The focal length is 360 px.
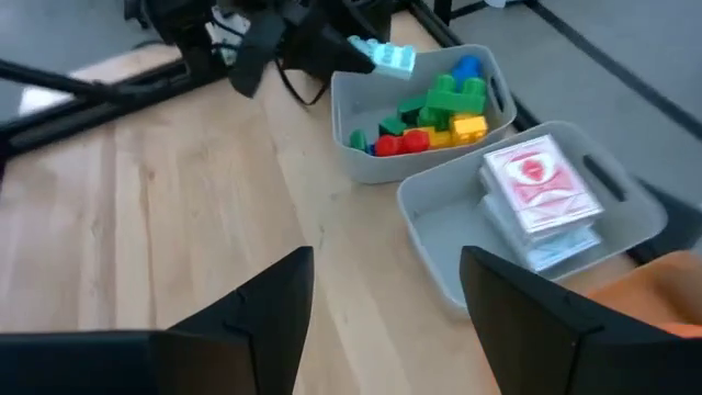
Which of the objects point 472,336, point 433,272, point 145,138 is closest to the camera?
point 433,272

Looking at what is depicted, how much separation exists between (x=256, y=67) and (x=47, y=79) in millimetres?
476

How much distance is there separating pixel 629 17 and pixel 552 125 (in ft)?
6.64

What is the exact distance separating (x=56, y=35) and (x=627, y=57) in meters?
3.43

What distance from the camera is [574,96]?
5.062 feet

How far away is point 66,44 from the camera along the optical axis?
2341 mm

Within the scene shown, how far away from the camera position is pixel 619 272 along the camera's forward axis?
318mm

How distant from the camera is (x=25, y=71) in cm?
49.8

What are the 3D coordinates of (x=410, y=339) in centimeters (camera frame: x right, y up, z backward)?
(5.7, -13.6, -34.7)

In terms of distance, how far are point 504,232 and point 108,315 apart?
452 mm

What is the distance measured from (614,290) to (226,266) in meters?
0.39

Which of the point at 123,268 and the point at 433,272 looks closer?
the point at 433,272

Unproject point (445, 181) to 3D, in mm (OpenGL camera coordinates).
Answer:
(97, 20, -369)

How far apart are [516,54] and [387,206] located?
1.68 meters

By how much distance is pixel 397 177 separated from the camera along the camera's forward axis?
0.43 metres

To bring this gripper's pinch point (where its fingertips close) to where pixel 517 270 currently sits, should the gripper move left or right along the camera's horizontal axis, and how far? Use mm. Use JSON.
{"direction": "right", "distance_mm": 29}

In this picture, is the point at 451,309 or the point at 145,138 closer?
the point at 451,309

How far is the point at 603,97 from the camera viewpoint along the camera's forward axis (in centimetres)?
151.7

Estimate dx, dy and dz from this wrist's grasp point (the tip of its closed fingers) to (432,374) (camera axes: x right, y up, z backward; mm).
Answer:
(64, -143, -219)

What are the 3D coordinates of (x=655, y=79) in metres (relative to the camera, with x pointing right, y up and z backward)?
(1.315, 0.526, -1.526)

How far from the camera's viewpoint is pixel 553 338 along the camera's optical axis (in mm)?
63

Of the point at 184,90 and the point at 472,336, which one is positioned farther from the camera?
the point at 184,90

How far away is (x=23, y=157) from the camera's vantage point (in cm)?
58.0

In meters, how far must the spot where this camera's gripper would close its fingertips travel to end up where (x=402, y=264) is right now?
0.29

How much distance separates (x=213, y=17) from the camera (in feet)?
1.82

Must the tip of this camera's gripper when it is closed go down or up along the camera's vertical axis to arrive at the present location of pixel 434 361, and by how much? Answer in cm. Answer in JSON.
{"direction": "down", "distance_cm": 13.3}

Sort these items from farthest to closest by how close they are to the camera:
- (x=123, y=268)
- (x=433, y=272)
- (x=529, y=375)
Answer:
(x=123, y=268), (x=433, y=272), (x=529, y=375)
